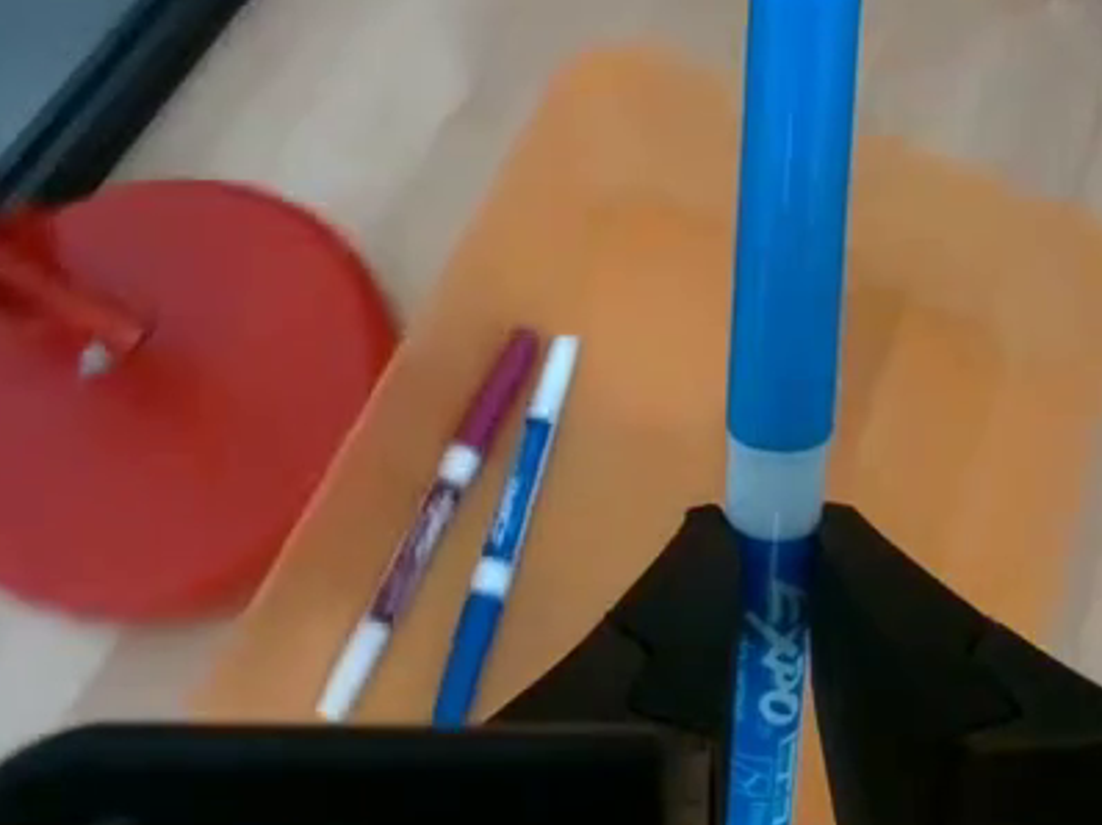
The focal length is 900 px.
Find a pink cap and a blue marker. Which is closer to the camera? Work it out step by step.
Pink cap: pixel (494, 400), depth ≈ 29.7 cm
Blue marker: pixel (801, 62), depth ≈ 8.2 cm
Comparison: 8.2 < 29.7
Answer: blue marker
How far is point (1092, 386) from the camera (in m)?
0.26
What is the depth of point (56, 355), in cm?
27.7
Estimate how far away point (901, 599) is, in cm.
8.0
